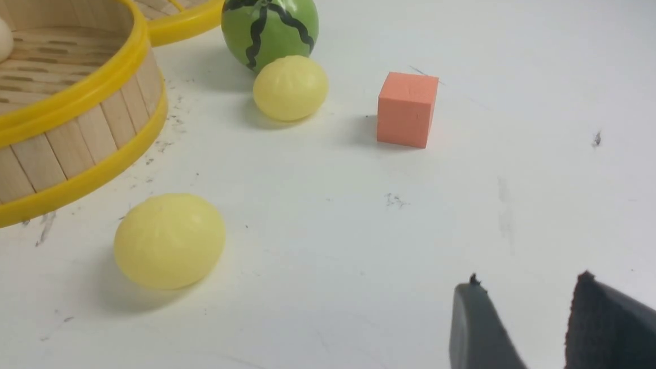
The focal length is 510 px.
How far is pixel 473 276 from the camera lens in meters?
0.264

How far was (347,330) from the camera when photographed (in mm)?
245

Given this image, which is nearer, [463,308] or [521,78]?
[463,308]

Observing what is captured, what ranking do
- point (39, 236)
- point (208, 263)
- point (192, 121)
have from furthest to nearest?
point (192, 121), point (39, 236), point (208, 263)

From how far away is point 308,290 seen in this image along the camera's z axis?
0.862ft

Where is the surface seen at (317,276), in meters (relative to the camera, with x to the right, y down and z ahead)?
(-0.005, 0.049, 0.269)

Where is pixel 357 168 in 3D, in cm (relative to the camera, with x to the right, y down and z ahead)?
(1.9, -1.0, 33.1)

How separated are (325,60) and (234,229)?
19.7 cm

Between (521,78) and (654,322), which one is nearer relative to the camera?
(654,322)

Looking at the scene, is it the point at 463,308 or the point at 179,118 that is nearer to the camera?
the point at 463,308

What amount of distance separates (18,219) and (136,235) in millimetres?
110

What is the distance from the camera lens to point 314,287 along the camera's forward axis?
26.4 cm

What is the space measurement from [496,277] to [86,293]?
0.699 feet

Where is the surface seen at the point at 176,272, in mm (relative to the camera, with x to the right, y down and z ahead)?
(-75, 43, 251)

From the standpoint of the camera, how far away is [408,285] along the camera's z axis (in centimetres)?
26.2

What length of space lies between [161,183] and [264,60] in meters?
0.123

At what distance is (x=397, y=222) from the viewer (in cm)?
29.5

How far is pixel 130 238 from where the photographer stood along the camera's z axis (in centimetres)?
24.9

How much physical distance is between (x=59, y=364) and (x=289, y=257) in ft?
0.395

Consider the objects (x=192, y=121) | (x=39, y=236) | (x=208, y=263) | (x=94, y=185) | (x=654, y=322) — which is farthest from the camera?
(x=192, y=121)

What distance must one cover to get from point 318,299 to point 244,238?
0.197 ft

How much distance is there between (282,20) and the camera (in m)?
0.370

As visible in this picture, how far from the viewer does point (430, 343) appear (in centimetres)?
23.8
